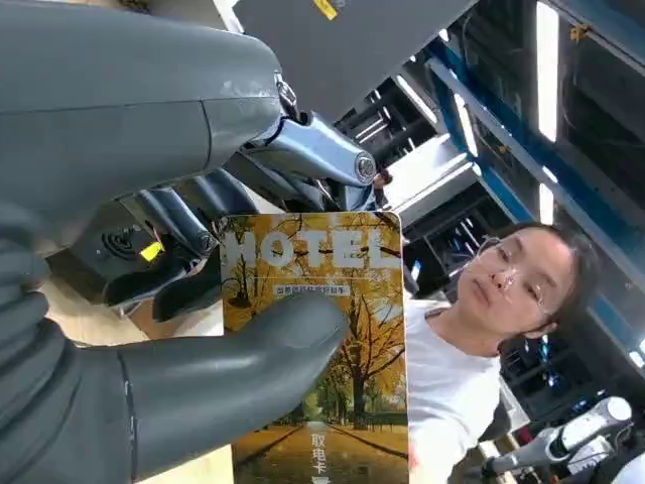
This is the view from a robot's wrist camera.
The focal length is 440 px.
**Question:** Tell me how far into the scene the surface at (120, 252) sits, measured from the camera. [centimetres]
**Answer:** 40.2 centimetres.

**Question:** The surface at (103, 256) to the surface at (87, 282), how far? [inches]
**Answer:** 1.0 inches.

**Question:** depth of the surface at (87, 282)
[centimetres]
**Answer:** 38.2 centimetres.

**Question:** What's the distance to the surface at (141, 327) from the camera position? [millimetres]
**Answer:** 450 millimetres.

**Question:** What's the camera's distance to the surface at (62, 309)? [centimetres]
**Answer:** 37.0 centimetres.

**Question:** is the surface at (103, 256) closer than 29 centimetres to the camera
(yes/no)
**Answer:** No.

